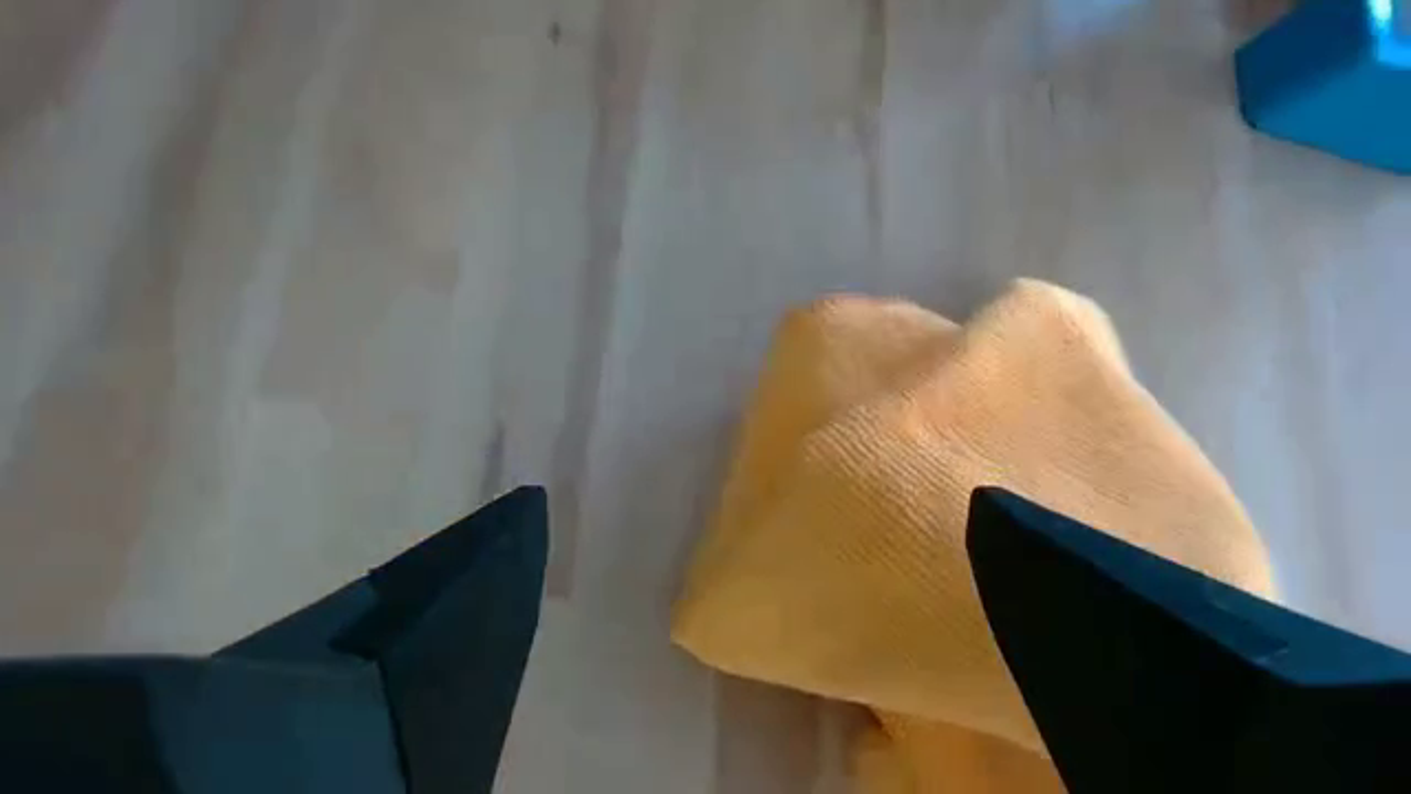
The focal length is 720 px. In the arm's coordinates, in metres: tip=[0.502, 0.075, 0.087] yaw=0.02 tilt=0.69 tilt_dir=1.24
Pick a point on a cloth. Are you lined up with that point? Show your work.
Cloth: pixel (905, 519)
Spot straight below the gripper: (653, 559)
Gap right in the picture ≈ 0.037 m
Gap up in the picture ≈ 0.004 m
Picture right, in the arm's axes = (cos(yaw), sin(yaw)) = (cos(0.02), sin(0.02)) = (1.000, 0.020)
Picture up, in the arm's axes = (-sin(yaw), cos(yaw)) = (-0.020, 1.000)
Move = gap right × picture right + gap up × picture up = 0.037 × (1.000, 0.020) + 0.004 × (-0.020, 1.000) = (0.037, 0.005) m
Target = tip + move = (0.502, 0.075) + (0.037, 0.005) = (0.539, 0.080) m
Length of the move = √(0.037² + 0.005²) = 0.037 m
Lined up (within 0.02 m)? 0.037 ≥ 0.02, so no
